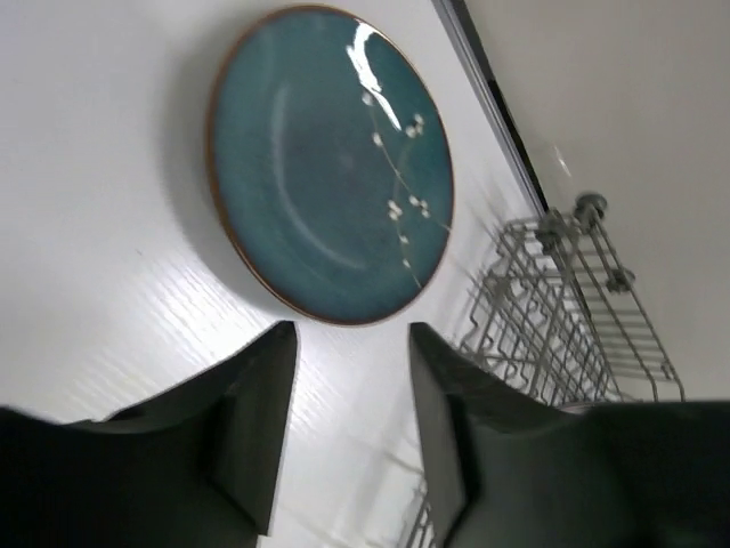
Question: Where in the image do you see the dark teal speckled plate, and how far from the camera (in centimetres)?
Answer: column 331, row 160, 31.7 centimeters

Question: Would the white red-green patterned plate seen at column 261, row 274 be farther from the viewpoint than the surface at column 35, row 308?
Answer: No white red-green patterned plate in view, so I can't say.

Question: 82 centimeters: is the surface at column 557, row 400 farther than that from the camera?
Answer: No.

Question: Along the viewing direction, how far away is the surface at column 512, row 384 (centimetres)? Answer in a sentence.
Answer: The distance from the camera to the surface at column 512, row 384 comes out to 48.2 centimeters.

